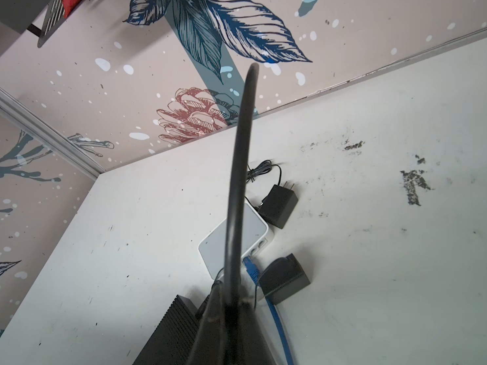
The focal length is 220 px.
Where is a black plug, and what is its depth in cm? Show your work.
Position in the image: (280, 201)
Opposite edges: (268, 222), (287, 188)
Size in pixels = √((287 - 268)² + (222 - 188)²) = 39 px
Physical size ≈ 5.2 cm
Distance from the camera = focal length · physical size / size in pixels = 220 · 5.2 / 39 = 29.3 cm
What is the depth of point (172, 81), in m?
0.528
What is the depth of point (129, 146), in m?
0.713
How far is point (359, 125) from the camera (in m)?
0.349
